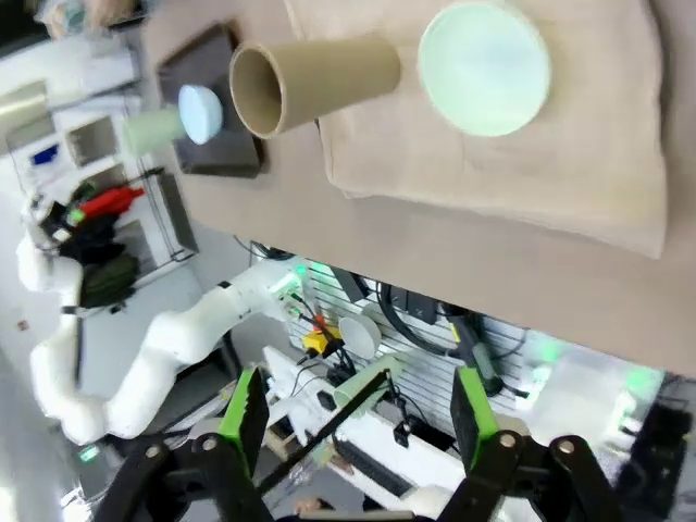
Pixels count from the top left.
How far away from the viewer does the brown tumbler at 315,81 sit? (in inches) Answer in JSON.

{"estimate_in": 11.8}

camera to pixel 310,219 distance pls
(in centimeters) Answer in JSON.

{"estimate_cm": 64.7}

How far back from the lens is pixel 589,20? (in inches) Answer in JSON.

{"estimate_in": 8.9}

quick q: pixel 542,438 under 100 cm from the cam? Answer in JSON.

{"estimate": true}

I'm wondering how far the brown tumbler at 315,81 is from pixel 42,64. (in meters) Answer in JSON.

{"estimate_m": 3.849}

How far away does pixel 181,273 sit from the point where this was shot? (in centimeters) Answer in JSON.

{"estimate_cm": 449.1}

